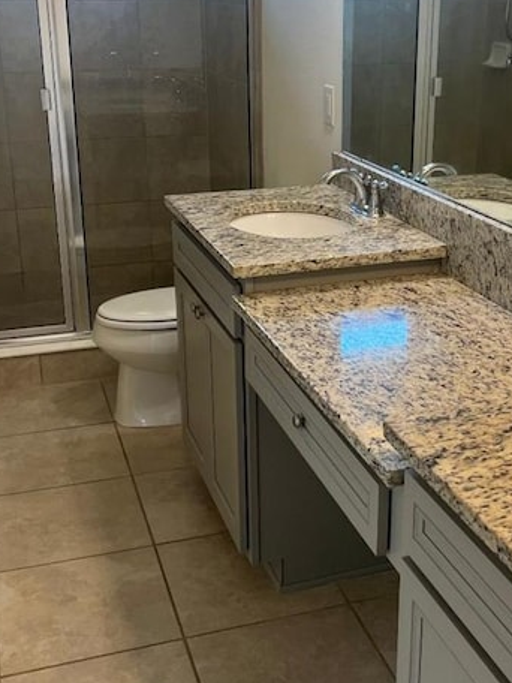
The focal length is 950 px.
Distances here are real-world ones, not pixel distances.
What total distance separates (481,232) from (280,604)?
1.06 metres

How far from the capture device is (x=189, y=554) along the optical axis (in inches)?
104

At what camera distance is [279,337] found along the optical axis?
6.13ft

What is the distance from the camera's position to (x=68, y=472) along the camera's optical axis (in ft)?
10.2

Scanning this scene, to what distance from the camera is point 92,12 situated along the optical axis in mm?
3915

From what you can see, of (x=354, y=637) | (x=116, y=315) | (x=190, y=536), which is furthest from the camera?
(x=116, y=315)

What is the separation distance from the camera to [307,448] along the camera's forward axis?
68.9 inches

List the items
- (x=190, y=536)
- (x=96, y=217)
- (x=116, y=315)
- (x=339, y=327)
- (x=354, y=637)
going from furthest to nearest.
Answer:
(x=96, y=217), (x=116, y=315), (x=190, y=536), (x=354, y=637), (x=339, y=327)

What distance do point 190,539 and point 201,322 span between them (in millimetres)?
635

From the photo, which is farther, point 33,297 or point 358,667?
point 33,297

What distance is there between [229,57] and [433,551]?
3002 mm

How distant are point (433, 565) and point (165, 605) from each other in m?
1.30

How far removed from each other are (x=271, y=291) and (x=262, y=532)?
2.05 ft

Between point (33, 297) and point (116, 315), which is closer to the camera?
point (116, 315)

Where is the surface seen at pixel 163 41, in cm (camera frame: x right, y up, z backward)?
(-40, 130, -409)

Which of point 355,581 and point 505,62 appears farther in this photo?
point 355,581

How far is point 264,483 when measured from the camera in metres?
2.30

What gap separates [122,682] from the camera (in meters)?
2.18

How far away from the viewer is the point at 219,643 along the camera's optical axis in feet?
7.52

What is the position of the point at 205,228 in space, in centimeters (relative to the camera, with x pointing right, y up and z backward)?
(-13, 29, -244)

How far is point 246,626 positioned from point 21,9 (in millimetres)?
2685

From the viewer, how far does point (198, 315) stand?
2.55 m

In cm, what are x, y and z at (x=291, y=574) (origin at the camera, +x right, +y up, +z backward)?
(9, -59, -243)
